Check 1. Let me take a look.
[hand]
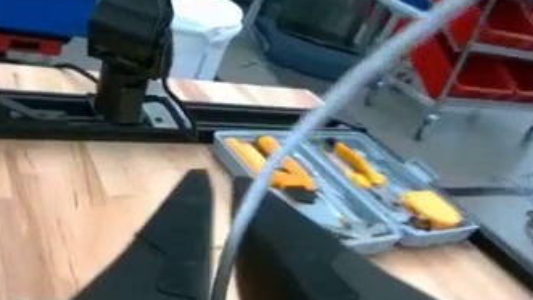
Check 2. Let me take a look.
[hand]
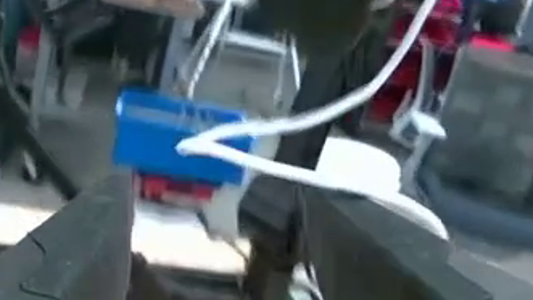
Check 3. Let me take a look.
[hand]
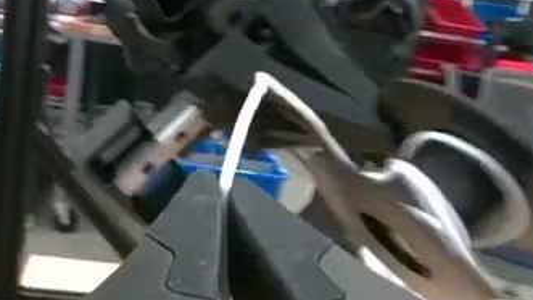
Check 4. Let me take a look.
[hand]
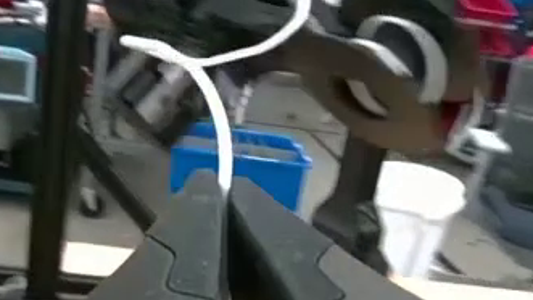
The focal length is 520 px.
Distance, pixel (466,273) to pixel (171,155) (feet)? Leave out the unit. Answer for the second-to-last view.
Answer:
0.4
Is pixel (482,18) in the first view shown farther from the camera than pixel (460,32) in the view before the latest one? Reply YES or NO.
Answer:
NO
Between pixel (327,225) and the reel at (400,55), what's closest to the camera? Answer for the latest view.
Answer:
reel at (400,55)
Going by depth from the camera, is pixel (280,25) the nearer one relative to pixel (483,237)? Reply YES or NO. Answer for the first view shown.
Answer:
NO
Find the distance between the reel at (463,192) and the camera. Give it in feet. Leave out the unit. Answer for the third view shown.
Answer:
0.5
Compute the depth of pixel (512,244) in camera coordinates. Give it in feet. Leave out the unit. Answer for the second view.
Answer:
6.7
